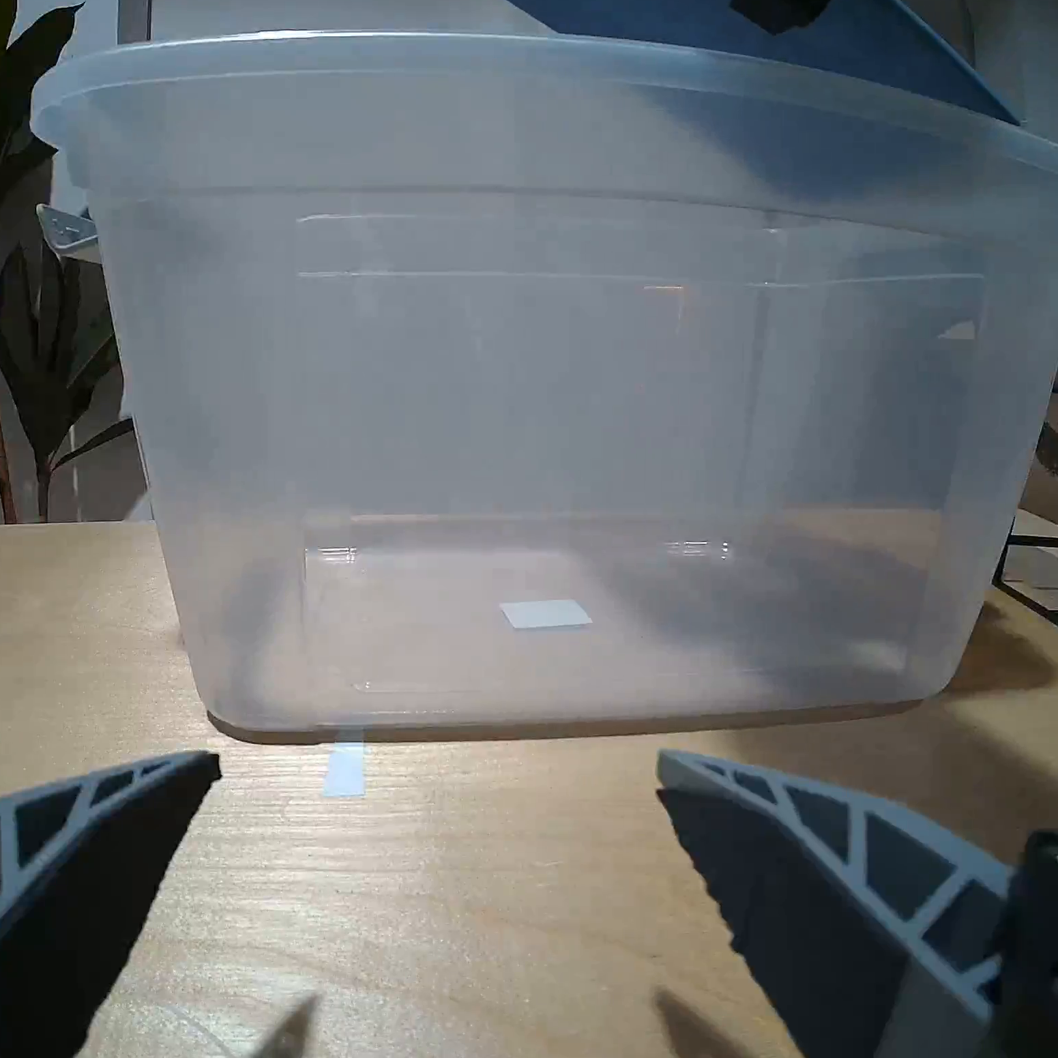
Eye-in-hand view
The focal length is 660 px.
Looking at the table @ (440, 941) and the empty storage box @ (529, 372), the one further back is the empty storage box.
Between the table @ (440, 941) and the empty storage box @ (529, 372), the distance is 0.168 meters.
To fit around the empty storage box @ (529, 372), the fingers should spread 0.235 meters.
